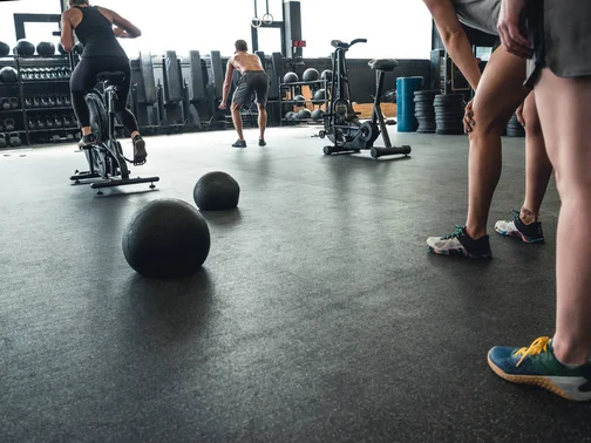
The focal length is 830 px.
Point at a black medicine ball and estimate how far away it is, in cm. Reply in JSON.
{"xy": [216, 192], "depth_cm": 432.2}
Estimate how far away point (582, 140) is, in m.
2.004
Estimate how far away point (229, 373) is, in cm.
231.3
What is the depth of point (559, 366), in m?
2.152
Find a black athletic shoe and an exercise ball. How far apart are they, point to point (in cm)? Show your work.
Black athletic shoe: at (461, 245), depth ≈ 321.6 cm
Exercise ball: at (167, 239), depth ≈ 303.6 cm
Offset in the image plane ≈ 110.5 cm
Depth offset = 321.6 − 303.6 = 18.0 cm
Total distance = √(offset in the image plane² + depth offset²) = √(110.5² + 18.0²) = 112.0 cm
